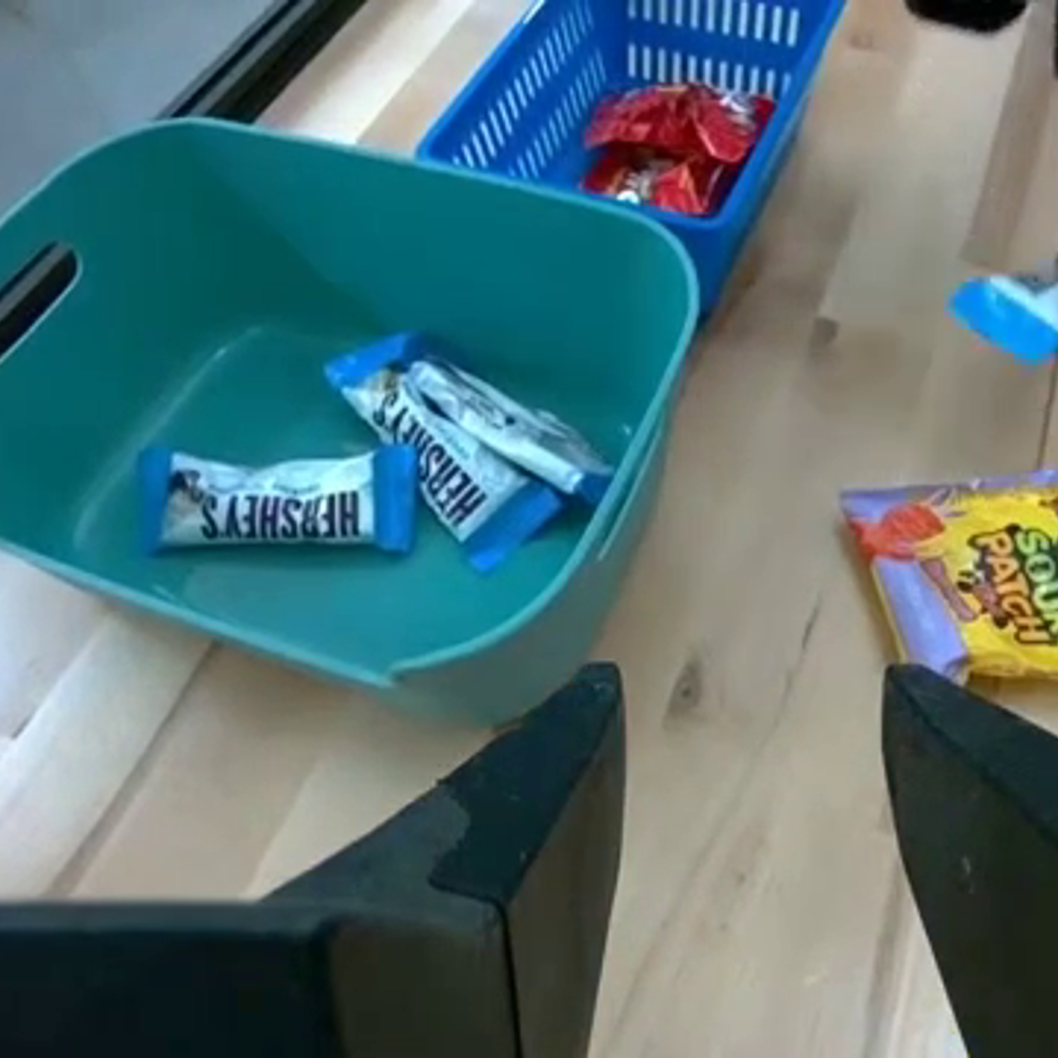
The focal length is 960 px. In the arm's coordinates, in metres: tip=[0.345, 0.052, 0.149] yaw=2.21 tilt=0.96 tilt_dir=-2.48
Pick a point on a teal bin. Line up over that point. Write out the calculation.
Teal bin: pixel (280, 412)
Going straight down, the gripper lands at: (726, 968)
Gap right in the image: about -0.149 m
Gap up in the image: about 0.175 m
Image right, in the arm's axes = (cos(yaw), sin(yaw)) = (cos(2.21), sin(2.21)) = (-0.597, 0.803)
Image up, in the arm's axes = (-sin(yaw), cos(yaw)) = (-0.803, -0.597)
Move = gap right * image right + gap up * image up = -0.149 * (-0.597, 0.803) + 0.175 * (-0.803, -0.597) = (-0.052, -0.224) m
New position = tip + move = (0.345, 0.052) + (-0.052, -0.224) = (0.293, -0.172) m
Length of the move = sqrt((-0.052)^2 + (-0.224)^2) = 0.230 m
Already lined up (within 0.02 m)? 0.230 >= 0.02, so no
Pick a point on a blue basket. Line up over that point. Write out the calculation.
Blue basket: pixel (601, 86)
Going straight down, the gripper lands at: (726, 968)
Gap right in the image: about -0.045 m
Gap up in the image: about 0.351 m
Image right, in the arm's axes = (cos(yaw), sin(yaw)) = (cos(2.21), sin(2.21)) = (-0.597, 0.803)
Image up, in the arm's axes = (-sin(yaw), cos(yaw)) = (-0.803, -0.597)
Move = gap right * image right + gap up * image up = -0.045 * (-0.597, 0.803) + 0.351 * (-0.803, -0.597) = (-0.255, -0.246) m
New position = tip + move = (0.345, 0.052) + (-0.255, -0.246) = (0.090, -0.194) m
Length of the move = sqrt((-0.255)^2 + (-0.246)^2) = 0.354 m
Already lined up (within 0.02 m)? 0.354 >= 0.02, so no
